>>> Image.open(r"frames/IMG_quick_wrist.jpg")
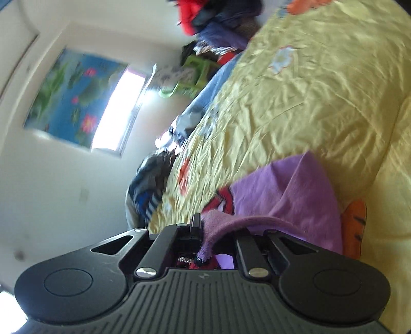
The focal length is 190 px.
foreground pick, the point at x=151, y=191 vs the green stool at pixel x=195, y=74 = the point at x=151, y=191
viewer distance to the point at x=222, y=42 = 3.4 feet
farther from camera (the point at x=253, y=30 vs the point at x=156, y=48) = the point at x=156, y=48
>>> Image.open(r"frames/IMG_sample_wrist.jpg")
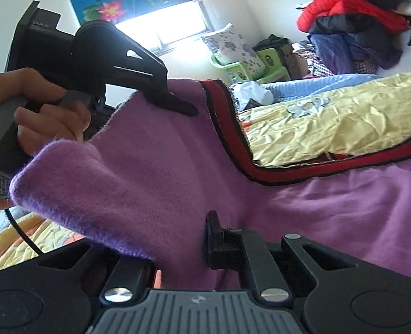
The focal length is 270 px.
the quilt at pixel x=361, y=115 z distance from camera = 1.4 feet
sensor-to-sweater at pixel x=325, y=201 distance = 0.9 feet
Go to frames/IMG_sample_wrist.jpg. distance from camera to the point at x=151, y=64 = 0.7 feet
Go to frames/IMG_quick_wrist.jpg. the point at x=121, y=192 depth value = 6.8 feet
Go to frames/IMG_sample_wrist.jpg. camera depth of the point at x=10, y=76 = 0.4 feet
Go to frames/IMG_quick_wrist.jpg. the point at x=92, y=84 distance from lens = 6.4 feet
